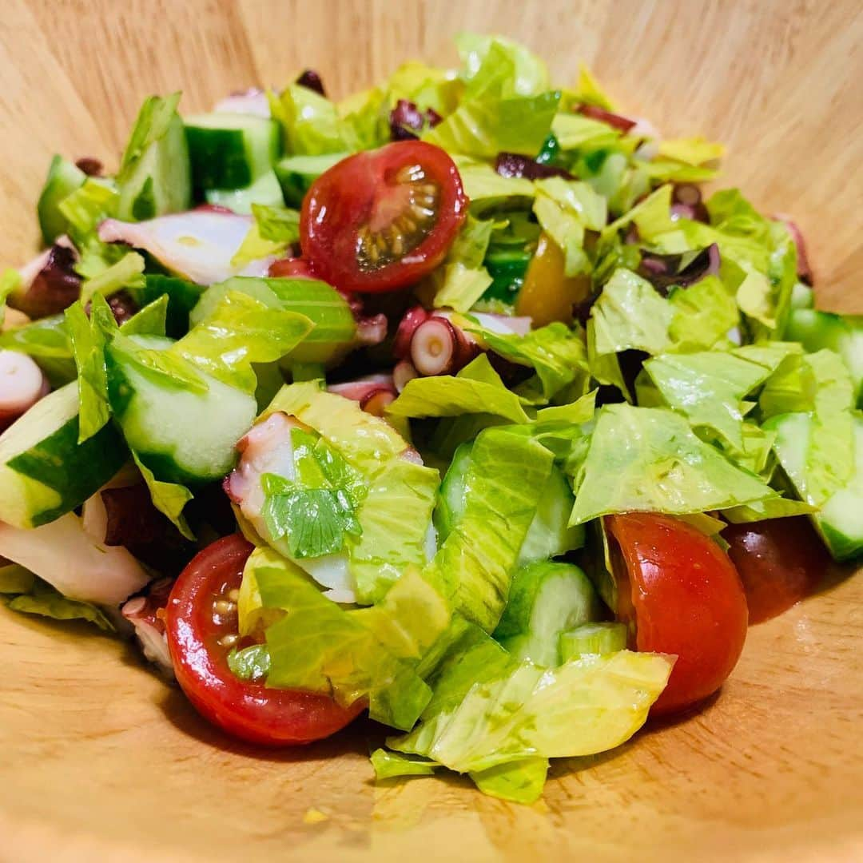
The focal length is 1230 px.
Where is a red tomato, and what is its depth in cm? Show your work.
Pixel: (211, 660)
Edge pixels: (181, 572), (290, 743)
Apparent size = sqrt((290 - 181)**2 + (743 - 572)**2) = 203 px
Real size ~ 2.8 cm
Distance from the camera = focal length * real size / apparent size = 1230 * 2.8 / 203 = 17.0 cm
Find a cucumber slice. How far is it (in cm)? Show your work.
Pixel: (175, 415)
Edge pixels: (106, 355), (232, 463)
Apparent size = sqrt((232 - 106)**2 + (463 - 355)**2) = 166 px
Real size ~ 2.3 cm
Distance from the camera = focal length * real size / apparent size = 1230 * 2.3 / 166 = 17.0 cm
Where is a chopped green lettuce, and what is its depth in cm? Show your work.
Pixel: (537, 709)
Edge pixels: (389, 741), (666, 681)
Apparent size = sqrt((666 - 389)**2 + (741 - 681)**2) = 283 px
Real size ~ 3.8 cm
Distance from the camera = focal length * real size / apparent size = 1230 * 3.8 / 283 = 16.5 cm
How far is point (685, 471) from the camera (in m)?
0.185
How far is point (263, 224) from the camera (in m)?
0.216
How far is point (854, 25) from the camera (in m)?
0.233
